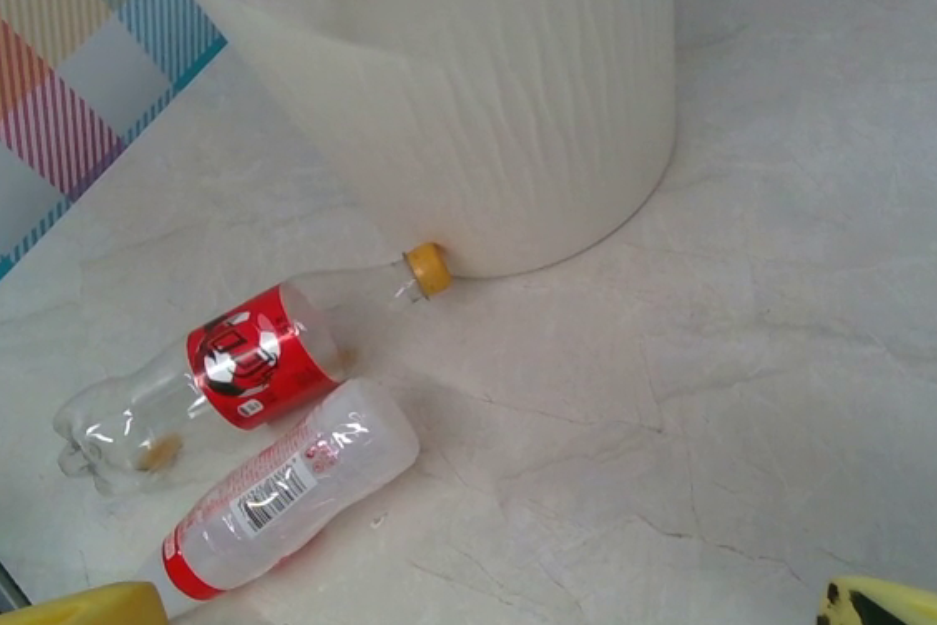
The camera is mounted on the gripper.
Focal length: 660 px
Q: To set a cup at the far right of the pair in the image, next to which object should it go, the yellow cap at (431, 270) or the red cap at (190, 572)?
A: the yellow cap
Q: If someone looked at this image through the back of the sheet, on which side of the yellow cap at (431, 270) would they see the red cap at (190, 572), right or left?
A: right
